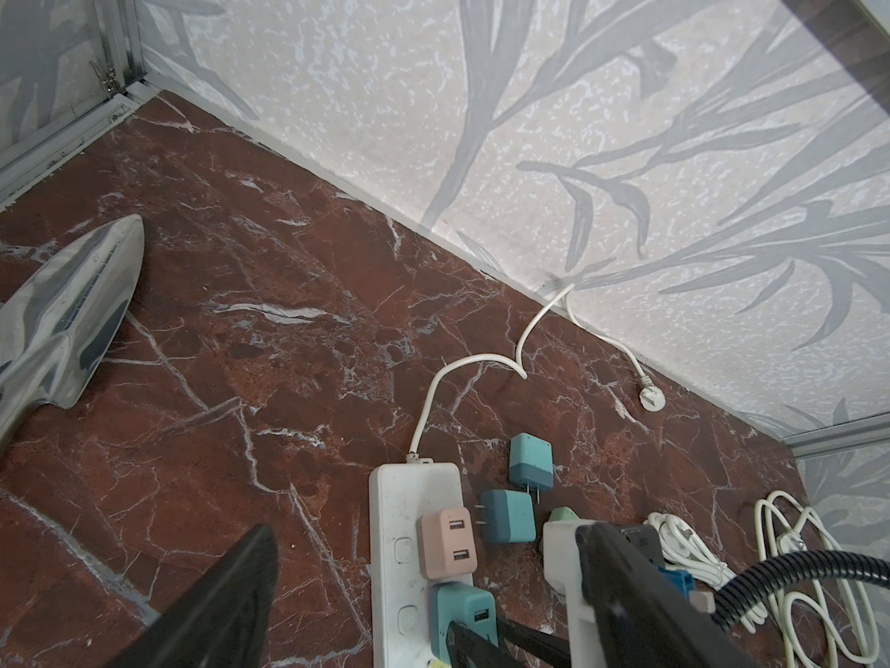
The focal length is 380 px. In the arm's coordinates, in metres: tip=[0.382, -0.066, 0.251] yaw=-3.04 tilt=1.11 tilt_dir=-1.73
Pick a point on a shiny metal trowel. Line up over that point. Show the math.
Shiny metal trowel: pixel (56, 324)
Going straight down, the gripper lands at: (280, 575)
Gap right in the image ≈ -0.185 m
Gap up in the image ≈ 0.143 m
Image right, in the arm's axes = (cos(yaw), sin(yaw)) = (cos(-3.04), sin(-3.04)) = (-0.995, -0.101)
Image up, in the arm's axes = (-sin(yaw), cos(yaw)) = (0.101, -0.995)
Move = gap right × image right + gap up × image up = -0.185 × (-0.995, -0.101) + 0.143 × (0.101, -0.995) = (0.199, -0.124) m
New position = tip + move = (0.382, -0.066) + (0.199, -0.124) = (0.581, -0.190) m
Length of the move = √(0.199² + (-0.124)²) = 0.234 m
Already lined up (within 0.02 m)? 0.234 ≥ 0.02, so no
